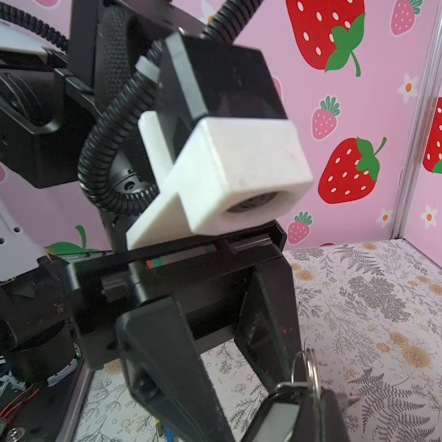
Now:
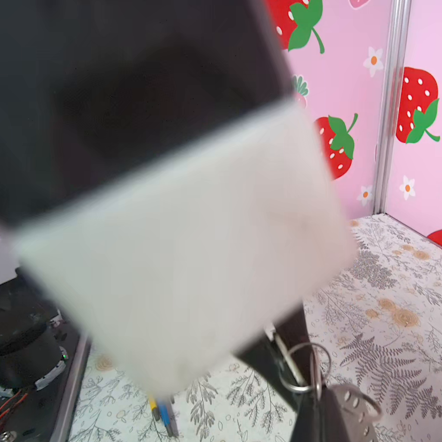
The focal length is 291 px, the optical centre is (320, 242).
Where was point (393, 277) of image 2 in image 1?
[407, 310]
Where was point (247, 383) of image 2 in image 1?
[251, 407]
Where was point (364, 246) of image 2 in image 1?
[380, 272]
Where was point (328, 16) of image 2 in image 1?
[368, 41]
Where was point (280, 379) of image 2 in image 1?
moved
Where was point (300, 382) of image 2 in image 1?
moved
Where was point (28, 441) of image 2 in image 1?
[35, 440]
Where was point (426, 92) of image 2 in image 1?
out of view
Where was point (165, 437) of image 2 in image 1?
out of view
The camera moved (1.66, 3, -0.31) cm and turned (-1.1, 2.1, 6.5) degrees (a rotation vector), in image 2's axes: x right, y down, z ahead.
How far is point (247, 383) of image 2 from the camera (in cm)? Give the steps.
Match in image 1: (251, 407)
Lens distortion: small, but non-square pixels can throw off triangulation
Estimated depth ≈ 38.4 cm
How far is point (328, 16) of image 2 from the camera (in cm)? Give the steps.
Match in image 1: (368, 41)
Lens distortion: small, but non-square pixels can throw off triangulation
Estimated depth ≈ 65.1 cm
